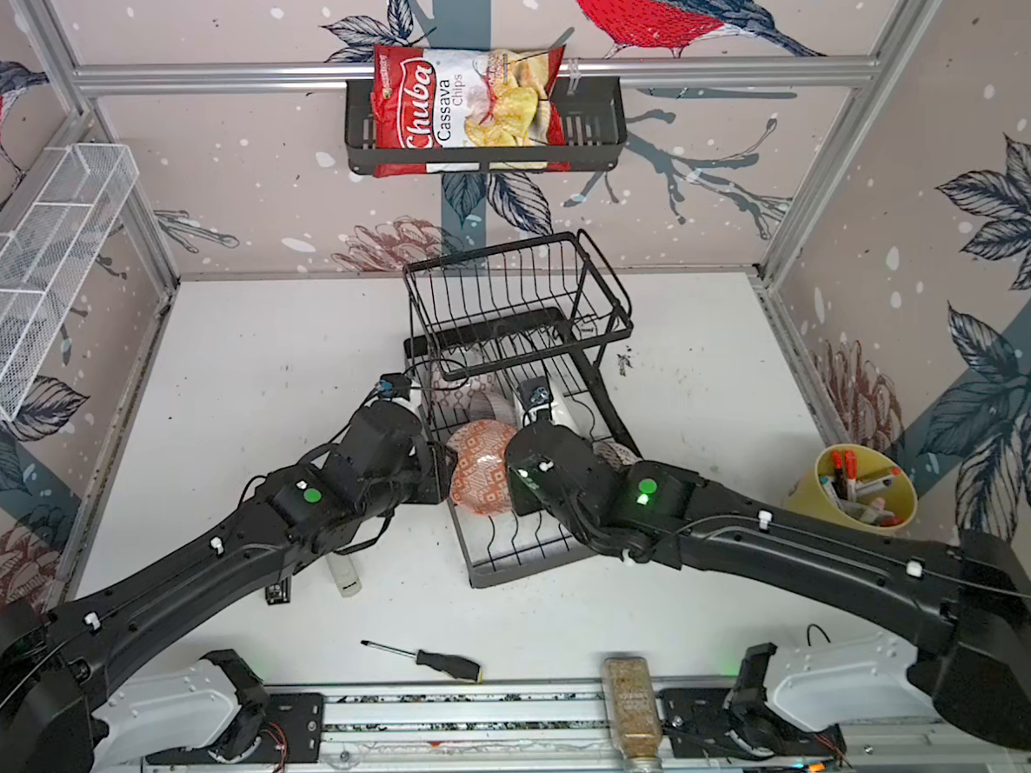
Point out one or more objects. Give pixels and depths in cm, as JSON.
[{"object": "black yellow screwdriver", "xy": [468, 670], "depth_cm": 77.4}, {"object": "grain filled jar", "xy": [631, 714], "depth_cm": 71.3}]
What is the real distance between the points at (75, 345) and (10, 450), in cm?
20.1
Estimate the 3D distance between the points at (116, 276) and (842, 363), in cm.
125.8
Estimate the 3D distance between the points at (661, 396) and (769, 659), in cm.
46.0
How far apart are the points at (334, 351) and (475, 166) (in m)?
0.42
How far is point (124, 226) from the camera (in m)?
1.13
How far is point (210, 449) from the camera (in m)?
1.00
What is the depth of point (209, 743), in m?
0.61
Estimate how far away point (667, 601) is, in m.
0.84
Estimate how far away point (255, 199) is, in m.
1.15
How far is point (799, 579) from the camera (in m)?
0.47
